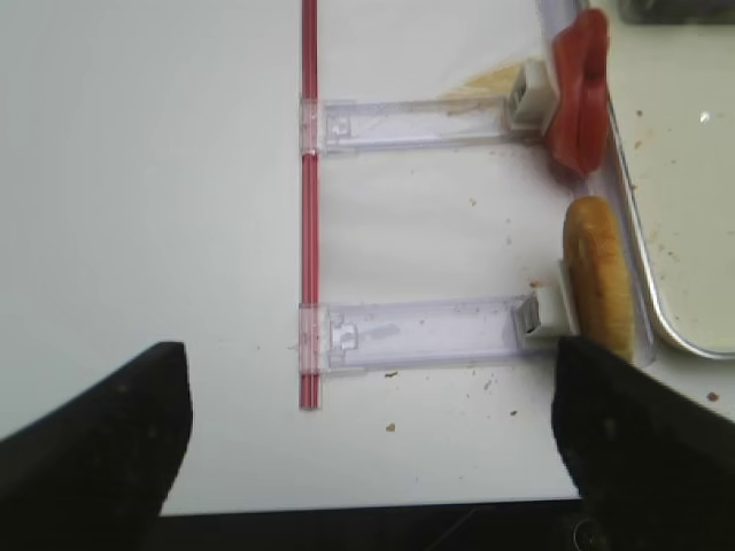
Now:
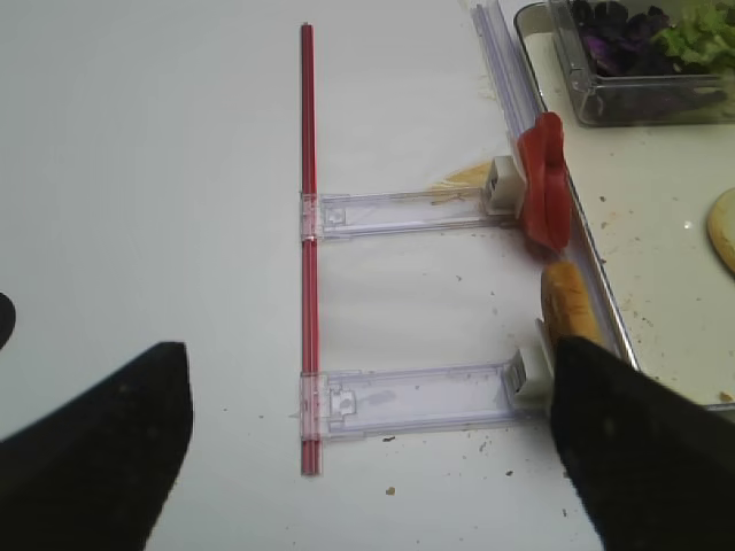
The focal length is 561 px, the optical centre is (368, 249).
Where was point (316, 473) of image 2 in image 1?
[315, 408]
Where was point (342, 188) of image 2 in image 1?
[348, 93]
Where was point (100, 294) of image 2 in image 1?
[81, 209]
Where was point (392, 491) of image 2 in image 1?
[392, 428]
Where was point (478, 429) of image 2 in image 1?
[483, 367]
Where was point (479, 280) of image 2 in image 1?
[495, 206]
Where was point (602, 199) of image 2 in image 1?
[639, 113]
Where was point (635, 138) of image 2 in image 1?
[685, 39]
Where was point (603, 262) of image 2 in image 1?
[634, 188]
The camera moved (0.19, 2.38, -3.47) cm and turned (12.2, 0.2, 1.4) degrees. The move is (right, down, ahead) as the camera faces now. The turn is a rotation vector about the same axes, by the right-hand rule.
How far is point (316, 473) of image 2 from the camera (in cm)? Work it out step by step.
Match in image 1: (315, 408)
Lens distortion: small
With the camera's turn undone = (315, 408) rotated by (-12.2, -0.2, -1.4) degrees = (314, 549)
Parallax in y = 549 - 473 = 76 px
Pixels from centre = 549 - 249 = 300 px
Depth = (focal length × move down - pixels from centre × move ahead) / parallax = (561 × 2.38 - 300 × (-3.47)) / 76 = (1335.18 - (-1041)) / 76 = 2376.18 / 76 = 31.3 cm
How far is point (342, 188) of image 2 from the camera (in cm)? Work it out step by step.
Match in image 1: (348, 93)
Lens distortion: small
With the camera's turn undone = (348, 93) rotated by (-12.2, -0.2, -1.4) degrees = (345, 217)
Parallax in y = 217 - 188 = 29 px
Pixels from centre = 217 - 249 = -32 px
Depth = (focal length × move down - pixels from centre × move ahead) / parallax = (561 × 2.38 - (-32) × (-3.47)) / 29 = (1335.18 - 111.04) / 29 = 1224.14 / 29 = 42.2 cm
